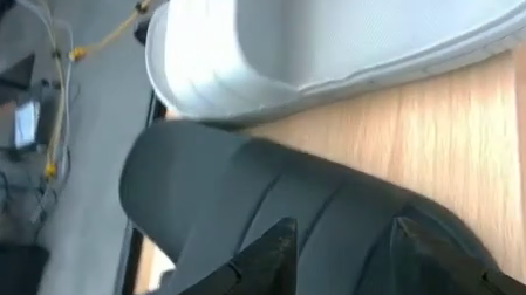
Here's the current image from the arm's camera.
From the jaws, how far left or right is the black slide? Answer in a sentence. Answer: In the left-right direction, the black slide is displaced from the claw by 2.4 inches to the left.
Moving forward 2 inches along where it's aimed, does the hand stay short of the black slide? Answer: Yes.
